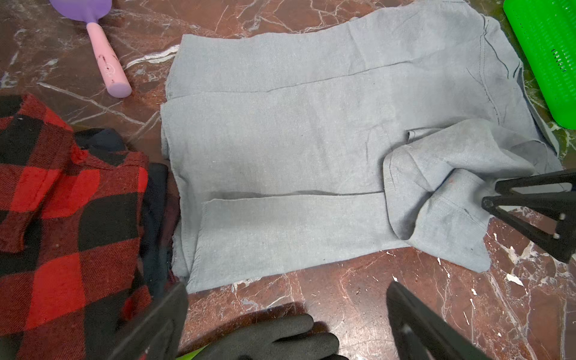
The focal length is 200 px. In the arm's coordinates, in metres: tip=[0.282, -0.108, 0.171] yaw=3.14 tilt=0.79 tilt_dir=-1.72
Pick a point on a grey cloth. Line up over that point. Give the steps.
Grey cloth: pixel (289, 113)
Spot straight below the gripper: (265, 267)
Error right in the picture ≈ 0.030 m
Error up in the picture ≈ 0.202 m
Picture right, in the arm's axes = (cos(yaw), sin(yaw)) = (cos(3.14), sin(3.14)) = (-1.000, 0.002)
Picture up, in the arm's axes = (-sin(yaw), cos(yaw)) = (-0.002, -1.000)
Move = error right · picture right + error up · picture up = 0.030 · (-1.000, 0.002) + 0.202 · (-0.002, -1.000) = (-0.030, -0.202) m
New position = tip + move = (0.282, -0.108) + (-0.030, -0.202) = (0.252, -0.310) m
Distance to move = √((-0.030)² + (-0.202)²) = 0.204 m
Lined up before the move (within 0.02 m)? 0.204 ≥ 0.02, so no
